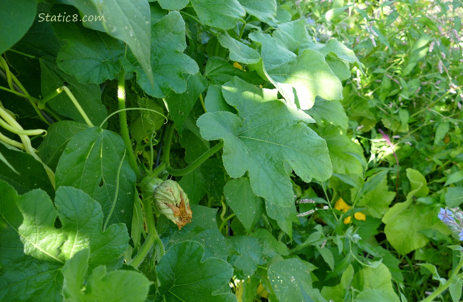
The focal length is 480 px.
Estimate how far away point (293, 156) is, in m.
0.75
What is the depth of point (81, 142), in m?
0.64
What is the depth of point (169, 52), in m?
0.70
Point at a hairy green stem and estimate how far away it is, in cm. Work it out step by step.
Location: (125, 125)
Edges: (120, 70), (137, 180)
Size in pixels = √((137 − 120)² + (180 − 70)²) = 111 px
Actual size ≈ 16.2 cm
Distance = focal length × actual size / size in pixels = 480 × 16.2 / 111 = 70.1 cm
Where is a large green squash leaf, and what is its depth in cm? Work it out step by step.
Location: (265, 141)
Edges: (222, 91), (323, 180)
Size in pixels = √((323 − 222)² + (180 − 91)²) = 135 px
Actual size ≈ 21.0 cm
Distance = focal length × actual size / size in pixels = 480 × 21.0 / 135 = 74.7 cm
